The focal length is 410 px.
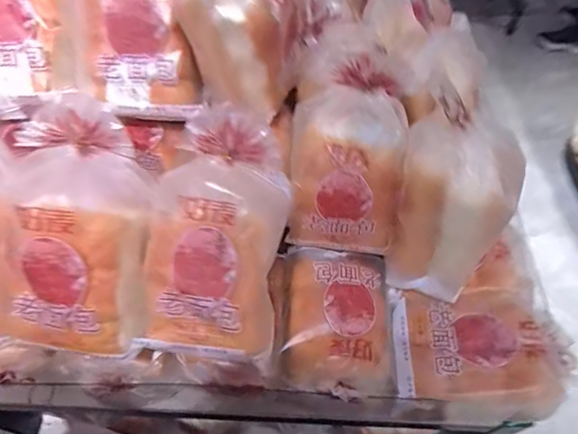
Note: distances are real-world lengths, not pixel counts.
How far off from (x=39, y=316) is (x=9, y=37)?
33.3 cm

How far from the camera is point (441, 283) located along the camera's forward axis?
516mm

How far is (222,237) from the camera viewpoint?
1.354 ft

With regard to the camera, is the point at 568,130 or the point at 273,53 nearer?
the point at 273,53

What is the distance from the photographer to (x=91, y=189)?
0.428m

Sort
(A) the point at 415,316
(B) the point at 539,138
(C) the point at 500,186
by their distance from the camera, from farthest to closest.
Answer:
(B) the point at 539,138 > (A) the point at 415,316 > (C) the point at 500,186

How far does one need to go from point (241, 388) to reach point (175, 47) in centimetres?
42.2

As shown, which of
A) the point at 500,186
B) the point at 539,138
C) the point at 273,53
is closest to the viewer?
the point at 500,186

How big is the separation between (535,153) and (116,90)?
1.884m

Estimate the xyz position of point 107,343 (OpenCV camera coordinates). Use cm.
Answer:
(-19.1, 13.3, 43.2)

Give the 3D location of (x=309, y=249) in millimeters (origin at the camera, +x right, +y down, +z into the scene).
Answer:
(29, 47, 584)

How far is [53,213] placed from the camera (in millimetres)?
383

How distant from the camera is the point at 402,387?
476mm

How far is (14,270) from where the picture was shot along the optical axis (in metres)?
0.413

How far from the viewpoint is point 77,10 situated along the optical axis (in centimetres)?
49.3

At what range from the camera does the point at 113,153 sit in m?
0.439

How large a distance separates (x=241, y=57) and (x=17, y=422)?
34.61 inches

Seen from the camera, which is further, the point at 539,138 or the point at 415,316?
the point at 539,138

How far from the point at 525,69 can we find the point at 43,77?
2.417m

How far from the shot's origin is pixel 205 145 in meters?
0.461

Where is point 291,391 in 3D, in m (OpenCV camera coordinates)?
(0.003, 0.205, 0.484)

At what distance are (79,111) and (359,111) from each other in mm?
302

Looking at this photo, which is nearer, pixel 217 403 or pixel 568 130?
pixel 217 403
